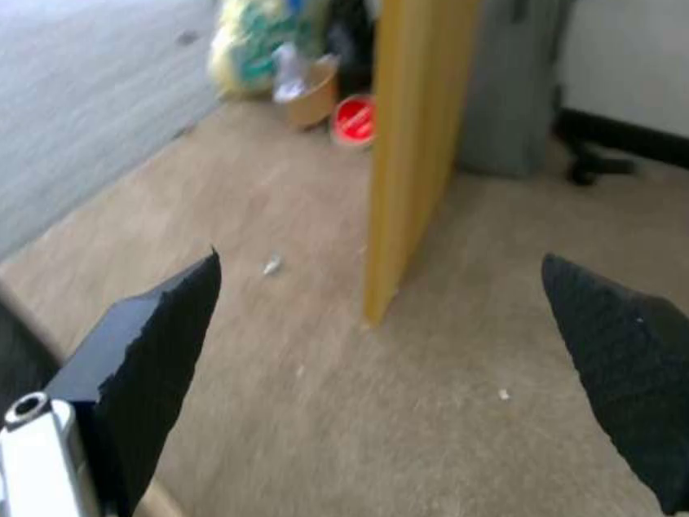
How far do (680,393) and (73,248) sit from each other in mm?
779

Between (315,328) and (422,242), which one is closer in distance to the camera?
(315,328)

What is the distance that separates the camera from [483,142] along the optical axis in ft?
2.595

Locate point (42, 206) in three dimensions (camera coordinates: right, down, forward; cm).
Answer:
(-55.6, -7.1, 73.1)

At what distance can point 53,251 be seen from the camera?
65.3 cm

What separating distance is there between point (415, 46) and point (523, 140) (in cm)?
44.4

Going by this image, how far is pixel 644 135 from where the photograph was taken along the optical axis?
0.858m

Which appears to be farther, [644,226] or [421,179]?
[644,226]

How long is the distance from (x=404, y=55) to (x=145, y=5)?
4.965 ft

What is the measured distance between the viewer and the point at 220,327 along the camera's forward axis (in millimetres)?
561

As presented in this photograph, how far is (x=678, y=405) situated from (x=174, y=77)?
4.052 feet

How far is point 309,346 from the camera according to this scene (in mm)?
543

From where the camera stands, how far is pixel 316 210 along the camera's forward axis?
2.414 feet

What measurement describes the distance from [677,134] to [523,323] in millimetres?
594

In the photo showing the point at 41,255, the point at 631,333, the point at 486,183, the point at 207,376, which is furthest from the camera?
the point at 486,183

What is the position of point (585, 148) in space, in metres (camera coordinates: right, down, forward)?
(0.511, -0.174, 0.823)

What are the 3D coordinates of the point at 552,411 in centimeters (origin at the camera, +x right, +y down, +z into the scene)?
(26.2, 14.4, 48.5)

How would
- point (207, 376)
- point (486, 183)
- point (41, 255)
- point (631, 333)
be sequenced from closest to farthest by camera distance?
point (631, 333)
point (207, 376)
point (41, 255)
point (486, 183)

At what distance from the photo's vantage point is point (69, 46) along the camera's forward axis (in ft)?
4.064

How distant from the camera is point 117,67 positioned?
1148mm

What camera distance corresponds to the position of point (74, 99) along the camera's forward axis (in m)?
1.006

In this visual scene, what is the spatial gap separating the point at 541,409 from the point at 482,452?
99mm
